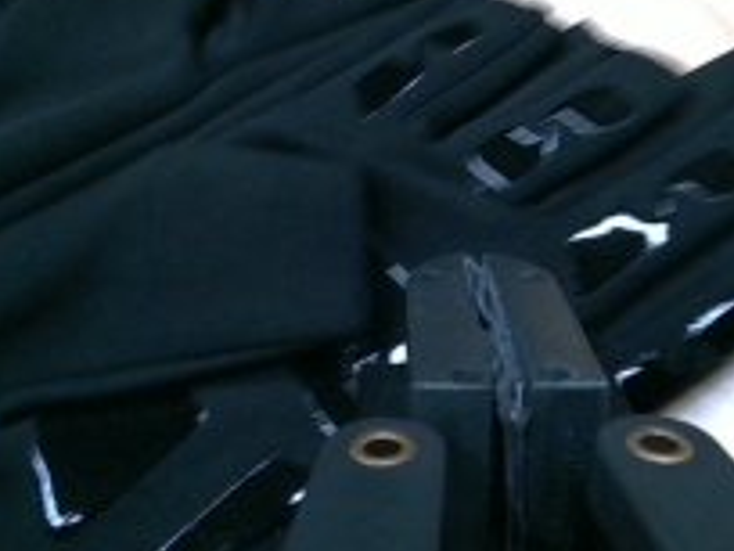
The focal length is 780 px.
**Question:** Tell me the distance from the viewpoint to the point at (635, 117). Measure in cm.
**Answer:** 14.0 centimeters

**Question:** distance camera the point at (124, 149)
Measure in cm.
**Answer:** 16.5 centimeters

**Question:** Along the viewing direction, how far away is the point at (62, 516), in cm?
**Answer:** 11.5 centimeters

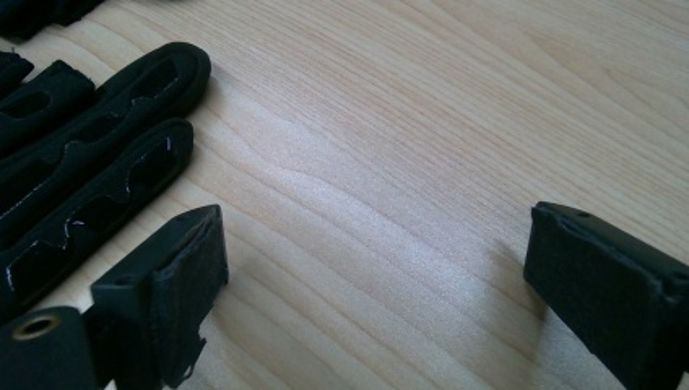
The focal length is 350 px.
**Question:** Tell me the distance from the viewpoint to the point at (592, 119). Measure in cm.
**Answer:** 12.9 centimeters

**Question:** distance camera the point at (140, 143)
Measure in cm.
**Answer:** 11.1 centimeters

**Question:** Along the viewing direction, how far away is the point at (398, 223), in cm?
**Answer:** 10.9 centimeters

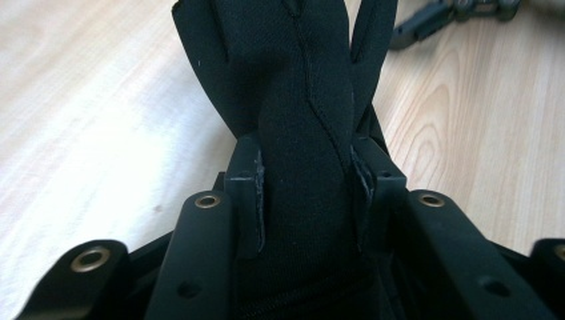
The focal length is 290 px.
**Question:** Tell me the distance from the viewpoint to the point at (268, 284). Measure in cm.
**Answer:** 9.0 centimeters

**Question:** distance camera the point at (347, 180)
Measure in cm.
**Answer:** 9.2 centimeters

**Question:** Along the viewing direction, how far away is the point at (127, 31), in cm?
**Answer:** 18.2 centimeters

